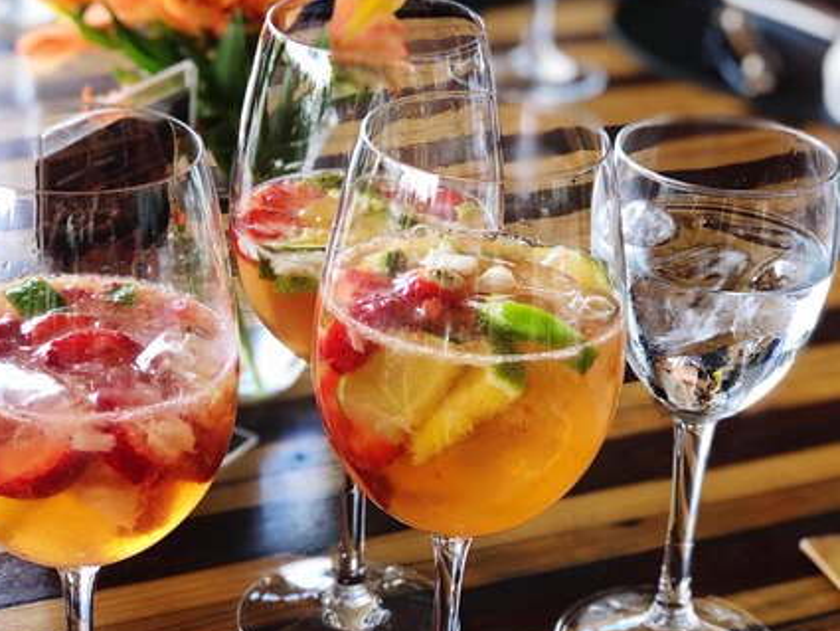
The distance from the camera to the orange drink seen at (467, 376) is 81.8 cm.
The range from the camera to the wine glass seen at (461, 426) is 82.1 cm.
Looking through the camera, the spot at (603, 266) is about 84.6 cm away.
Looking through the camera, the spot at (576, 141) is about 85.7 cm away.
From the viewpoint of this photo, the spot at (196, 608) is 95.8 cm away.
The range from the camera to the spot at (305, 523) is 101.4 cm.
